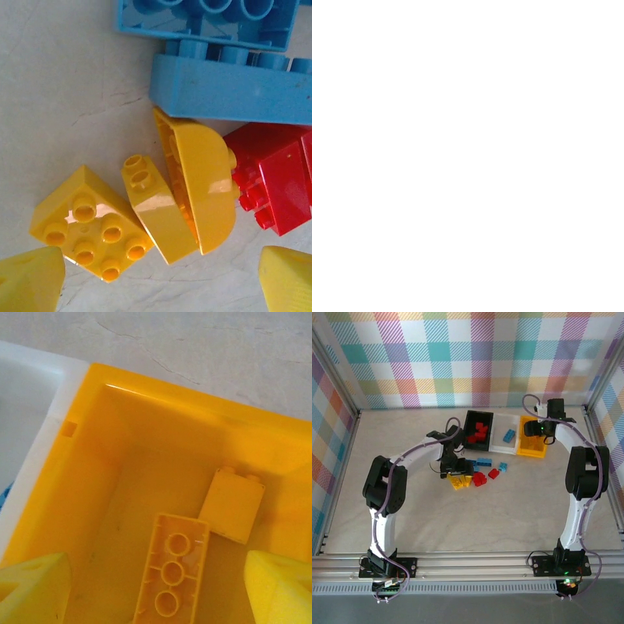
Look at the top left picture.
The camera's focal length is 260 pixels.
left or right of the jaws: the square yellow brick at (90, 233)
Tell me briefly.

Pretty sure it's left.

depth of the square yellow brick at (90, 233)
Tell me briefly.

About 0.114 metres.

